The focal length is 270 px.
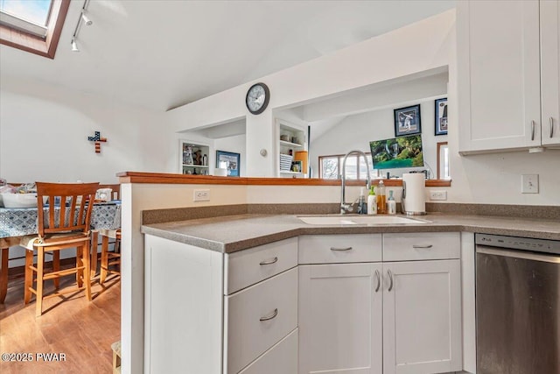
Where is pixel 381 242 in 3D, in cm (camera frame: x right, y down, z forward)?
(50, 27, 131)

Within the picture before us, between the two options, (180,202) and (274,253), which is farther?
(180,202)

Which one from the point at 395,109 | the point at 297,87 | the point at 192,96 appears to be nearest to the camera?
the point at 297,87

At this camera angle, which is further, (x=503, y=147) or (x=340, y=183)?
(x=340, y=183)

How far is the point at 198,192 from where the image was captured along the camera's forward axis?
5.04ft

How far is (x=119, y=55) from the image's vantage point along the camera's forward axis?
330 cm

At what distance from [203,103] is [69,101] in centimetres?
171

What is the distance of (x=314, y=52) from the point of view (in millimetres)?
4184

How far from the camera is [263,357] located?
1.03 meters

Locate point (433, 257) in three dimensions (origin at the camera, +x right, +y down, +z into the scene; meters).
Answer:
(0.76, 0.35, 1.34)

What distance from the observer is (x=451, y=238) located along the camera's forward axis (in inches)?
53.1

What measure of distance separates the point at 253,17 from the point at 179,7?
0.90 m

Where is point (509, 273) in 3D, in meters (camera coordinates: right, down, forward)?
(1.03, 0.39, 1.21)

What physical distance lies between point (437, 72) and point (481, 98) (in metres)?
0.77

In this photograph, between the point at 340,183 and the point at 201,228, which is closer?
the point at 201,228

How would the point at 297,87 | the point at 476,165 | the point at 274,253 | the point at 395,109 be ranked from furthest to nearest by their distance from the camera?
the point at 395,109 → the point at 297,87 → the point at 476,165 → the point at 274,253

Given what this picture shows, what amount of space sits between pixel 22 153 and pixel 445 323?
4426 millimetres

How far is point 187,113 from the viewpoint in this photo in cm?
436

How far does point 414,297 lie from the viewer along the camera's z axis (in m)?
1.32

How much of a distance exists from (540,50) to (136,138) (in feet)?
15.0

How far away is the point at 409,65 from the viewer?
2270 mm

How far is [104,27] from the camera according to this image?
2.95m

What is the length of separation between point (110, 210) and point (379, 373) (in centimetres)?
254
